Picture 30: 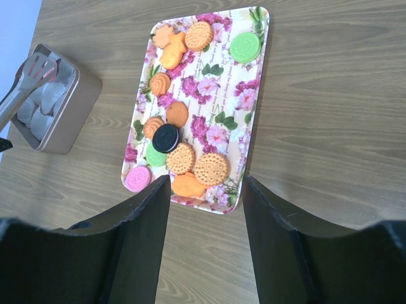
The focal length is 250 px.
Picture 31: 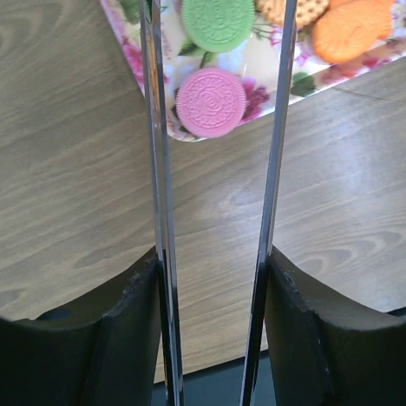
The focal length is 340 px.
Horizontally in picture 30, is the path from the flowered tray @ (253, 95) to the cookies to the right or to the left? left
